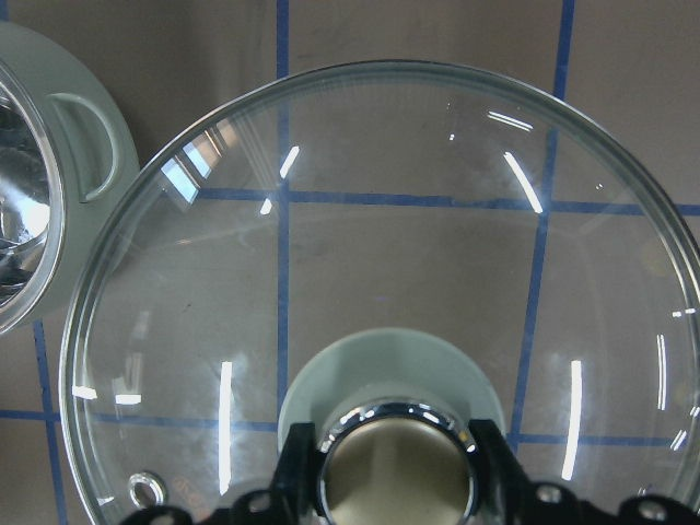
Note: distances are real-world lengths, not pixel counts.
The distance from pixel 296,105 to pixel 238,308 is 284mm.
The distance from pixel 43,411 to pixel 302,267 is 318mm.
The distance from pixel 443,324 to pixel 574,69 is 251mm.
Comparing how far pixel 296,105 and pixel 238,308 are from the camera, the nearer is pixel 296,105.
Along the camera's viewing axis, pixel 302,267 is 468mm out.
